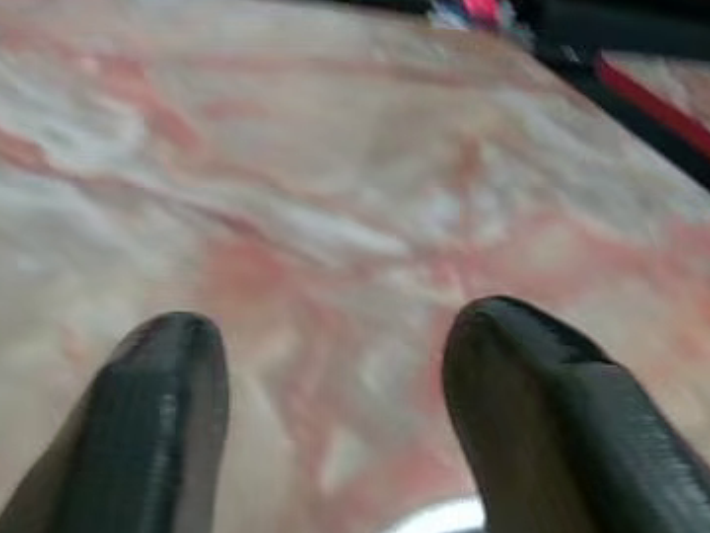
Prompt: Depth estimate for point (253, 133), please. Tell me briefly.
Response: Point (253, 133) lies at roughly 45.0 cm from the camera.

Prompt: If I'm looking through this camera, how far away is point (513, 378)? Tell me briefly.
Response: The photo places point (513, 378) at a depth of 8.3 cm.

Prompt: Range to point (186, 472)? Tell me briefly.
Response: Along the camera's viewing axis, point (186, 472) is 6.5 cm out.

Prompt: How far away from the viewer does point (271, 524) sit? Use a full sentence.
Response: In this image, the depth of point (271, 524) is roughly 22.7 cm.

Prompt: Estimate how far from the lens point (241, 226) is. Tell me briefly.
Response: Measured from the camera, point (241, 226) is 36.1 cm away.

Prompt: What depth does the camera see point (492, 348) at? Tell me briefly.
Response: The depth of point (492, 348) is 9.1 cm.

